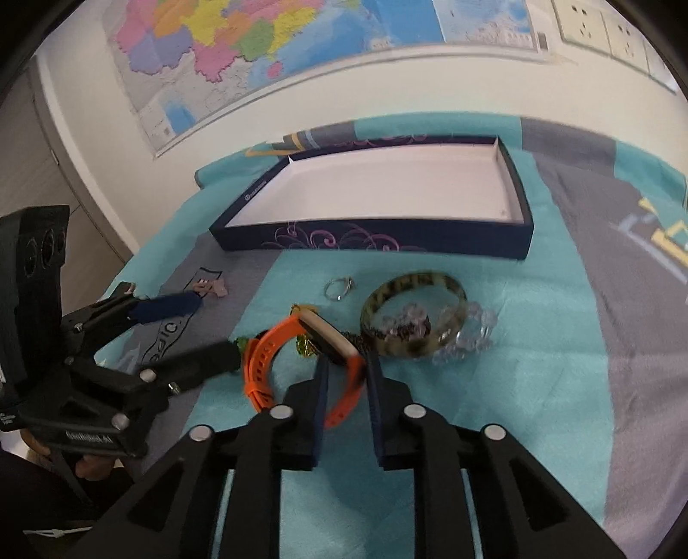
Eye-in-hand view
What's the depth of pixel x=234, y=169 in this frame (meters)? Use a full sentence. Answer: Relative to the camera, pixel x=234, y=169 sits at a depth of 0.486 m.
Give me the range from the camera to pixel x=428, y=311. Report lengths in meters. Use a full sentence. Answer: From where the picture was taken, pixel x=428, y=311 is about 0.150 m away.
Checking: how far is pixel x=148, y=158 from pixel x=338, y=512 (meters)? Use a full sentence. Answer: The distance separating pixel x=148, y=158 and pixel x=338, y=512 is roughly 0.946 m.
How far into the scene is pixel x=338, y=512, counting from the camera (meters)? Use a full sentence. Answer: Looking through the camera, pixel x=338, y=512 is about 0.092 m away.
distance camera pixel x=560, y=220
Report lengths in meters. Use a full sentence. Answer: Seen from the camera, pixel x=560, y=220 lies at a depth of 0.163 m.
